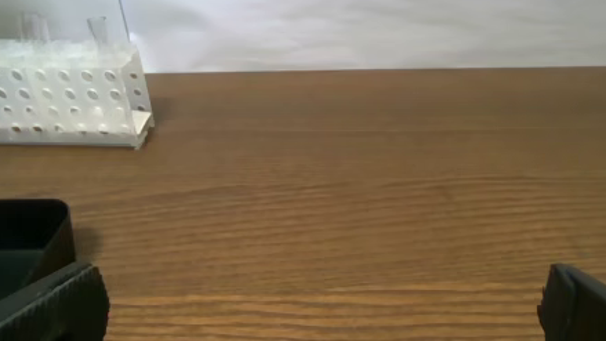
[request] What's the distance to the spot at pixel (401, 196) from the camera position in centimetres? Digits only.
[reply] 40.1
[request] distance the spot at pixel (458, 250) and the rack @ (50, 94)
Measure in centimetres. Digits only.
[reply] 40.1
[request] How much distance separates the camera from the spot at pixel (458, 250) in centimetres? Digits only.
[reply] 34.6
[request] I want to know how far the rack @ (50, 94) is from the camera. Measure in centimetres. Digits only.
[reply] 44.4
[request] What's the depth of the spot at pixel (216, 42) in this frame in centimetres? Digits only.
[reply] 60.3
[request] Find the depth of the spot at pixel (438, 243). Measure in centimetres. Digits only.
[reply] 35.2
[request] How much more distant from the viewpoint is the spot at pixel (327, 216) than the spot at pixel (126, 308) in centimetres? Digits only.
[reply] 7.1
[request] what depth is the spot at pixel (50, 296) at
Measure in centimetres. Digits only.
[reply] 8.5
